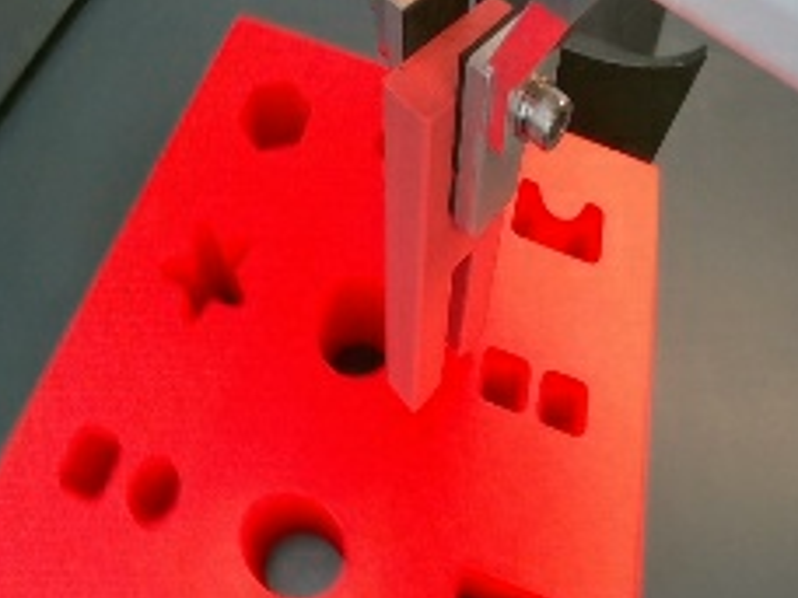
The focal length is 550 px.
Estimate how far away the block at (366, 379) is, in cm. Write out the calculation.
Real size ≈ 23.8 cm
Edge pixels: (50, 364), (648, 393)
Apparent size = √((648 − 50)² + (393 − 364)²) = 599 px
Distance from the camera = focal length × real size ÷ apparent size = 550 × 23.8 ÷ 599 = 21.9 cm
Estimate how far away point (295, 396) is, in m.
0.213
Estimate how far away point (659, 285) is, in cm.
30.8
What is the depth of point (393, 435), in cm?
21.0
